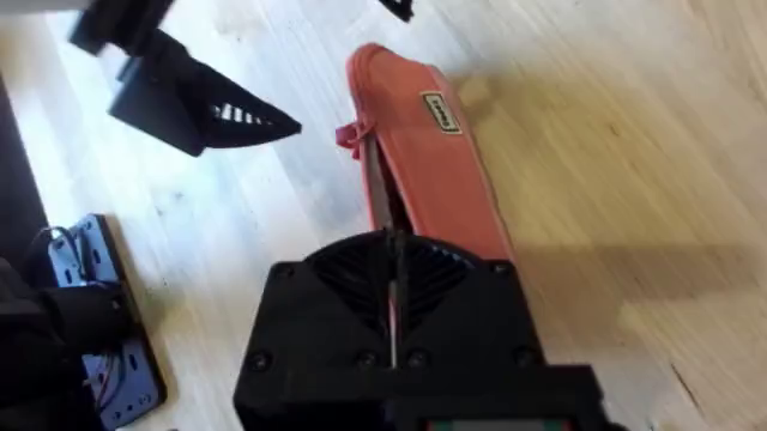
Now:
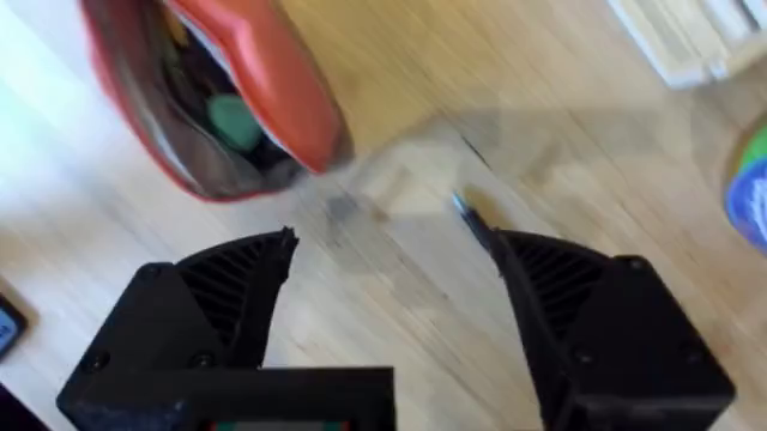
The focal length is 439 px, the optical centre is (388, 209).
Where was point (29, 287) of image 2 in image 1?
[179, 358]
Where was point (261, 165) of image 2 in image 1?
hidden
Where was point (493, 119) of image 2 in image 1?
[714, 360]
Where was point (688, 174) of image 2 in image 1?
out of view
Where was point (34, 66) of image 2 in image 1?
[265, 170]
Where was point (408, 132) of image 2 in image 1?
[607, 341]
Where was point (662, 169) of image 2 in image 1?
out of view
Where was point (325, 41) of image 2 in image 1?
[541, 225]
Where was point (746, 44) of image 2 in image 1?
out of view
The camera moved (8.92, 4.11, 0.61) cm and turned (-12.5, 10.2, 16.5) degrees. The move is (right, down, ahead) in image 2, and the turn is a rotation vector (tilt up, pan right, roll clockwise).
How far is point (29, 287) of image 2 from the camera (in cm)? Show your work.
Match in image 1: (179, 358)
Lens distortion: small
Corrected for the turn = (179, 358) rotated by (12.5, -10.2, -16.5) degrees = (133, 332)
Disparity in x = 133 - 29 = 104 px
Pixels from centre = 133 - 388 = -255 px
Depth = (focal length × move right - pixels from centre × move ahead) / disparity = (439 × 8.92 - (-255) × 0.61) / 104 = (3915.88 - (-155.55)) / 104 = 4071.43 / 104 = 39.1 cm
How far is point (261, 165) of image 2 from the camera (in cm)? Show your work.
Match in image 1: hidden, so can't triangulate
Estimated depth ≈ 31.4 cm
